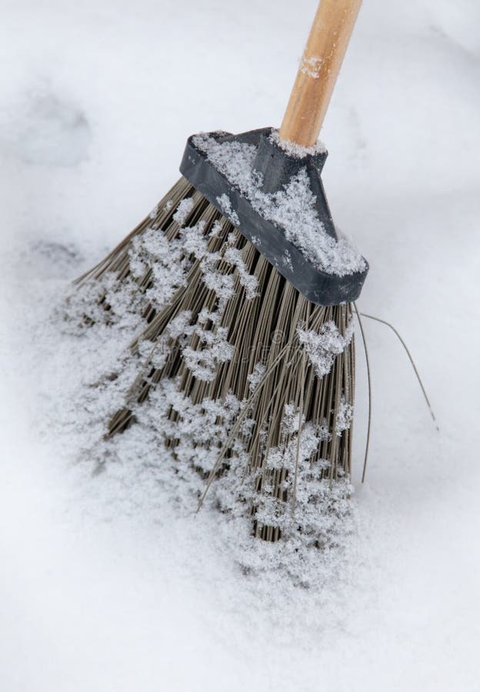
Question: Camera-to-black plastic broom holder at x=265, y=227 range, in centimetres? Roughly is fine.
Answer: 72

